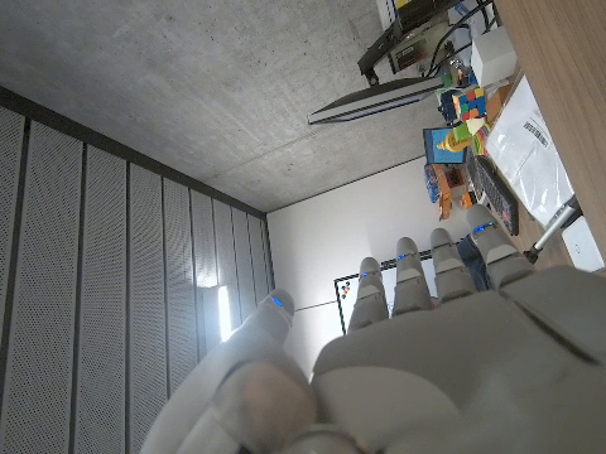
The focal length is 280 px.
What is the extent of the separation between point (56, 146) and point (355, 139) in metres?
1.50

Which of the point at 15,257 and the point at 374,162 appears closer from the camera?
the point at 15,257

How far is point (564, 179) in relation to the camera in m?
0.43

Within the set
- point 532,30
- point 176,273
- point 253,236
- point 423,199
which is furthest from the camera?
point 253,236

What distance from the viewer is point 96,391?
118.7 centimetres

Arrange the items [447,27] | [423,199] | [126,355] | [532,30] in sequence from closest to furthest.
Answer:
[532,30] → [447,27] → [126,355] → [423,199]

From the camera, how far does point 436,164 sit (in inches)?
64.29

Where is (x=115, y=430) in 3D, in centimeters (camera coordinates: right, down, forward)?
(-76.3, 77.4, 120.1)

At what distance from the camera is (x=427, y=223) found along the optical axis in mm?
2052

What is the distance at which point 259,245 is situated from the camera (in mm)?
2469

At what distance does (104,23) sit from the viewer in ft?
3.45

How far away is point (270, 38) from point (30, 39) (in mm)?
801

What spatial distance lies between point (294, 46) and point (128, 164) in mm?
1041

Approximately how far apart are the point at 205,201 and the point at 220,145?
458 mm

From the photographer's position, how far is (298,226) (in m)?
2.52

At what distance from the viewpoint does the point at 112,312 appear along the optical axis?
132.5 cm

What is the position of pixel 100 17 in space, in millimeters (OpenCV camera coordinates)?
(-663, -637, 1035)

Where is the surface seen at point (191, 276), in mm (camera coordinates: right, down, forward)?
(-659, 279, 1744)

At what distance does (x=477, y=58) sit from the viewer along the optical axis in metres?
0.56

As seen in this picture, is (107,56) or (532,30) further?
(107,56)

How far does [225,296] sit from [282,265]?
754 mm

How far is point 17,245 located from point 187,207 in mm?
829

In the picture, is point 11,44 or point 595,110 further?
point 11,44
